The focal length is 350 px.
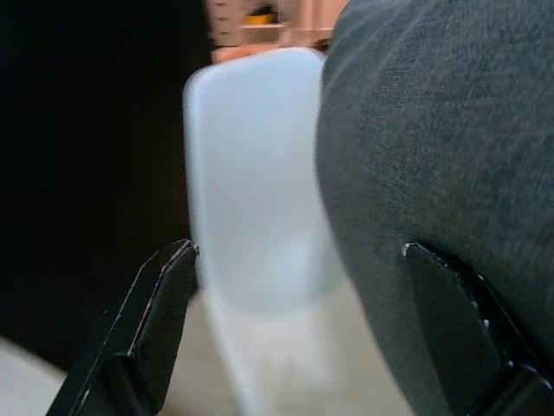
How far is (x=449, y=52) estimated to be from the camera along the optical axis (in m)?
0.10

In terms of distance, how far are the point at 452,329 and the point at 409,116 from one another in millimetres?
69

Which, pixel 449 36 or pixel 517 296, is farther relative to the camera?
pixel 449 36

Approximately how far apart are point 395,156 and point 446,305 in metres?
0.06

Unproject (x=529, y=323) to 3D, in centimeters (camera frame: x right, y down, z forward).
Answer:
(5.1, 2.4, 7.1)

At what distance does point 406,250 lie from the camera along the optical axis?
3.99 inches

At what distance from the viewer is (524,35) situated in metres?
0.09

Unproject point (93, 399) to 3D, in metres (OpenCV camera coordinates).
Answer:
(-0.032, 0.033, 0.061)

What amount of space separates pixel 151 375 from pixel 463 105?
10.3cm

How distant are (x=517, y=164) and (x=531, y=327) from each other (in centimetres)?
3.8

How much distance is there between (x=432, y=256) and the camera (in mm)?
94

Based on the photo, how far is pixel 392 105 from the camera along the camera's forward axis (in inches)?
5.06

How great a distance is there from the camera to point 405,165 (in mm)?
120

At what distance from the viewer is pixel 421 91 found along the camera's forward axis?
0.374 ft

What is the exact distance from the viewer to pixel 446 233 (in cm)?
10.4

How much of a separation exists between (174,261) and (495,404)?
0.08 metres

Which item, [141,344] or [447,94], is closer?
[141,344]

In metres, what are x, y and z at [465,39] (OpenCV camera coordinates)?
(0.053, -0.048, 0.100)

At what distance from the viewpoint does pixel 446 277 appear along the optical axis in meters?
0.09

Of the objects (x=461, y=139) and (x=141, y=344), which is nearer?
(x=141, y=344)

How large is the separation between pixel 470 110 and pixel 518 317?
5.4 cm
